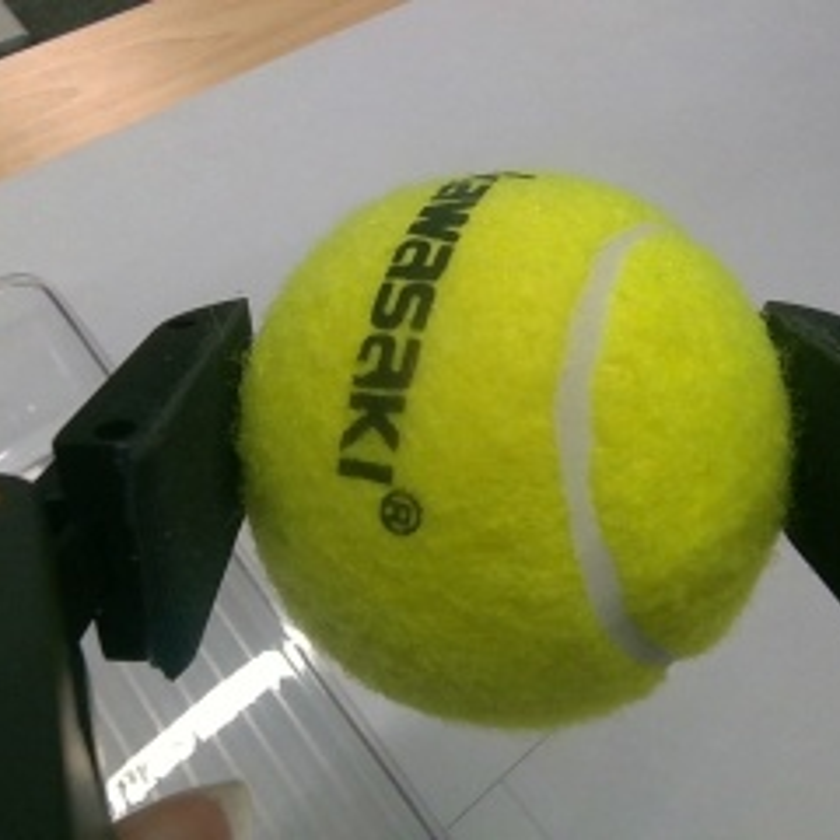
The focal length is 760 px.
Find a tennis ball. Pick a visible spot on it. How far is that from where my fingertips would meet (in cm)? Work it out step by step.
Where the fingertips would meet: pixel (488, 387), depth ≈ 10.8 cm
Tennis ball: pixel (512, 435), depth ≈ 7.7 cm
Ahead = object depth - fingertip depth = 7.7 - 10.8 = -3.1 cm
Right of the fingertips ≈ 0.1 cm
Down from the fingertips ≈ 0.6 cm
Total distance = √(ahead² + right² + down²) = √((-3.1)² + 0.1² + 0.6²) = 3.2 cm
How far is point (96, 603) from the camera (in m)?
0.079
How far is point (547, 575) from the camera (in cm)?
7.8
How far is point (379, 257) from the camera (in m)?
0.087
